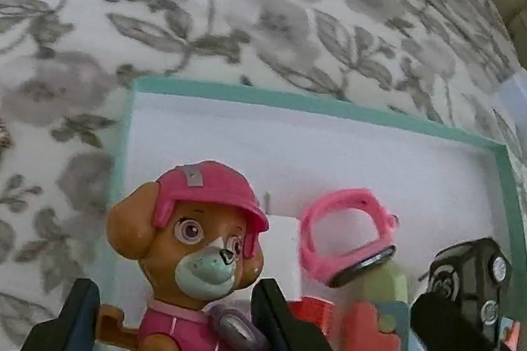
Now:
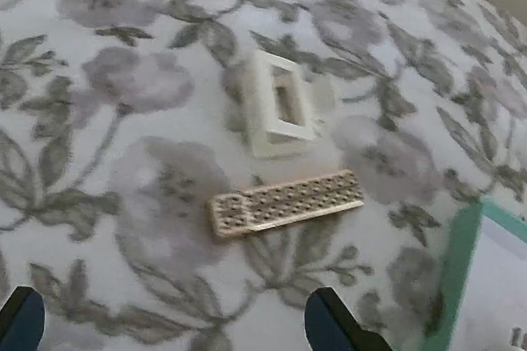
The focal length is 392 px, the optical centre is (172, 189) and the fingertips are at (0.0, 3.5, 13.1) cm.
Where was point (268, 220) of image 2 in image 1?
out of view
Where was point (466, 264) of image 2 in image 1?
[125, 147]
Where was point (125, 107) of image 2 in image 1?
out of view
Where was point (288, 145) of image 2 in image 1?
out of view
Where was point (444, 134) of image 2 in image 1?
[112, 36]
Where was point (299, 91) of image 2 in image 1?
out of view
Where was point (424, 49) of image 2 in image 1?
out of view
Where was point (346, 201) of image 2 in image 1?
out of view
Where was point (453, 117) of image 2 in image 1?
[128, 16]
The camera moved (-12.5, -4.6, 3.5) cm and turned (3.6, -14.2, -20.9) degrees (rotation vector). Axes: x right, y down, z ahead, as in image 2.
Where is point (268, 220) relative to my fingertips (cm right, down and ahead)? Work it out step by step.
Same point in image 1: out of view, so can't triangulate
Depth by eye ≈ 18.2 cm
Right of the camera ≈ 4.6 cm
Down from the camera ≈ 1.5 cm
Offset = (right, down, depth) − fingertips = (4.6, 1.5, 18.2) − (0.0, 3.5, 13.1) = (4.6, -2.0, 5.1) cm
Between the fingers? no
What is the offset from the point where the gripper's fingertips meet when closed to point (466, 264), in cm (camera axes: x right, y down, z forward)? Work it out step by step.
Same point in image 1: (125, 147)
Lens distortion: too large to triangulate
Depth by eye ≈ 15.8 cm
Right of the camera ≈ 15.3 cm
Down from the camera ≈ 3.9 cm
Offset = (right, down, depth) − fingertips = (15.3, 3.9, 15.8) − (0.0, 3.5, 13.1) = (15.3, 0.4, 2.7) cm
Between the fingers? no
